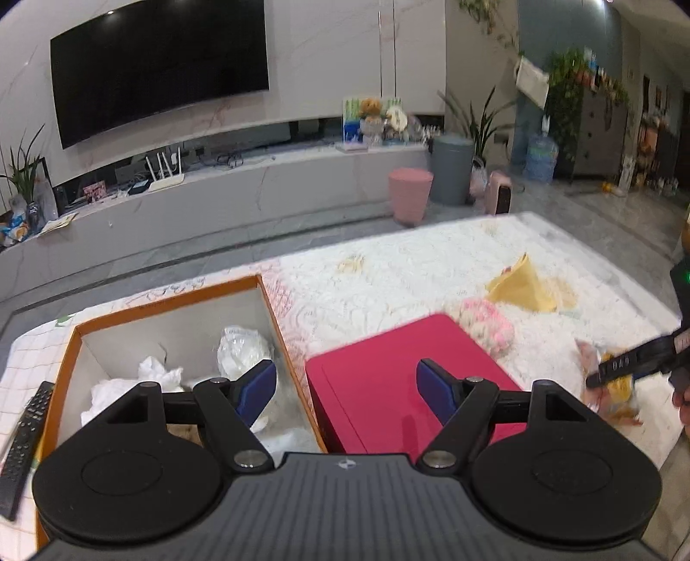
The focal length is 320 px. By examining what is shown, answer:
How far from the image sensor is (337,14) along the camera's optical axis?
50.61 inches

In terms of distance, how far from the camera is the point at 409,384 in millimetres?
197

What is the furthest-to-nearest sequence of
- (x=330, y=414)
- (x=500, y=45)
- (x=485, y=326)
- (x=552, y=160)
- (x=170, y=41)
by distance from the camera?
(x=552, y=160)
(x=500, y=45)
(x=170, y=41)
(x=485, y=326)
(x=330, y=414)

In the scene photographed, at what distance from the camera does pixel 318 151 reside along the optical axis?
1.604 m

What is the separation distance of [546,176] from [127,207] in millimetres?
2872

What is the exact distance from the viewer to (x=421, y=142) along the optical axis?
175.6cm

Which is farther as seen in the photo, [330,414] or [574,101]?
[574,101]

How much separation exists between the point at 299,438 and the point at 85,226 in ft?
5.461

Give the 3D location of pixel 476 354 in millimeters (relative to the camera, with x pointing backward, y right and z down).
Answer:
(-212, 91, 47)

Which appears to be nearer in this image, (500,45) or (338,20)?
(338,20)

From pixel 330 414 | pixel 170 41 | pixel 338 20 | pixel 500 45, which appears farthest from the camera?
pixel 500 45

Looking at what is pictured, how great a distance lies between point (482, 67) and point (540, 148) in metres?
0.794

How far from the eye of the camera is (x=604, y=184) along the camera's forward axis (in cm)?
226.3

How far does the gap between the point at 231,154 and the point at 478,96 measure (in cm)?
170.0

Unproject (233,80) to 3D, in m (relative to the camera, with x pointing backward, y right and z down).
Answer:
(-1.275, -0.563, -1.024)

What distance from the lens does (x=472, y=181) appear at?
1742mm

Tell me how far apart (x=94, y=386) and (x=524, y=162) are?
115.46 inches

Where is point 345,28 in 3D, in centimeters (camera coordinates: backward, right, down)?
(-135.3, -1.1, -143.5)

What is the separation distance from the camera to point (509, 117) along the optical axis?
200.9 centimetres

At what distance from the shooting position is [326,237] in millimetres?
1434

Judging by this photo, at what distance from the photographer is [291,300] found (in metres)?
0.444

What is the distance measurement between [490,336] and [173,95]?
166.1 centimetres

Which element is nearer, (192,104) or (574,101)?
(192,104)
